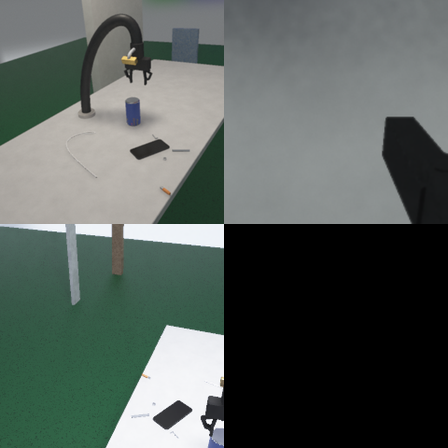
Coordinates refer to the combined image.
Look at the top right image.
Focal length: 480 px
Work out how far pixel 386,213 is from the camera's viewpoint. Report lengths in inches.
14.9in, roughly.
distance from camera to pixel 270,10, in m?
It's about 0.293m away.
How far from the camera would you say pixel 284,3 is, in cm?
Maybe 29.3cm.
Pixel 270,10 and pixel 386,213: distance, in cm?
It's about 18.2cm.
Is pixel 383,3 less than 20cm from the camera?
No.
